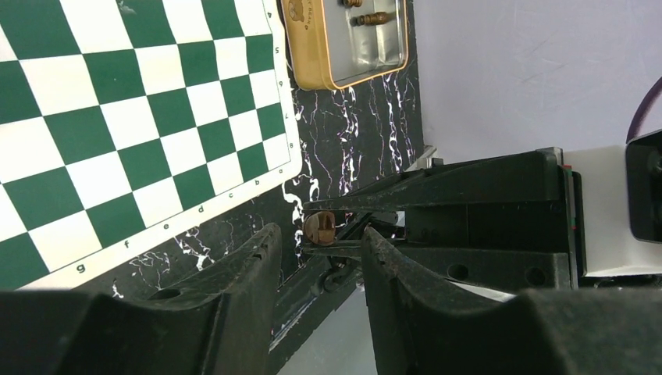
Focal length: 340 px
(1) How do the surface at 20,223 and the surface at 290,312 compare, which is closer to the camera? Return JSON.
Solution: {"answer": "surface at 20,223"}
(2) Please compare the surface at 45,100 and the surface at 340,276 and say which is nearer to the camera. Return JSON.
Solution: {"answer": "surface at 45,100"}
(3) Tell me how far into the scene the surface at 114,76 sits, measured from the camera. (in cm) Return JSON.
Solution: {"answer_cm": 26.3}
(4) What is the true 3D distance from the surface at 340,276 to the surface at 366,151 (cm)? Return JSON.
Solution: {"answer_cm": 20.6}
